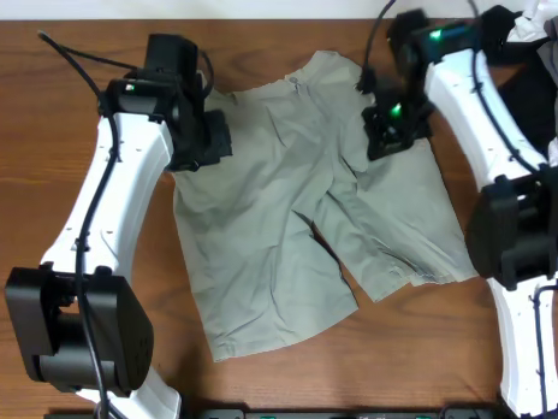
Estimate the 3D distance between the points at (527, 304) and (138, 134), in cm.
45.5
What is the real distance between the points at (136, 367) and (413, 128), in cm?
50.4
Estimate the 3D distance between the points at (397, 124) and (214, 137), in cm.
26.1
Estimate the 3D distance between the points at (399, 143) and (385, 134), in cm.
2.8
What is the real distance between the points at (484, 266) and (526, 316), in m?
0.077
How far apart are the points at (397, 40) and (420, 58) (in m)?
0.118
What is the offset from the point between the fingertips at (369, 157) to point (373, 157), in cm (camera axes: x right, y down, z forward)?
0.4, 0.2, -1.9
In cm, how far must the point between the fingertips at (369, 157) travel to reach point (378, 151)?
9.6
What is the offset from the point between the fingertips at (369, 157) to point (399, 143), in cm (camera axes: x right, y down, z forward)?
3.4, -0.9, -9.3
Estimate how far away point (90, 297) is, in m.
0.426
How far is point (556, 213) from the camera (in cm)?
56.7
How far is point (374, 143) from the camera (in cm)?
80.8
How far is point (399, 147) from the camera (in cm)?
82.2
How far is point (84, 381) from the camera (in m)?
0.469
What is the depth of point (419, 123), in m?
0.782
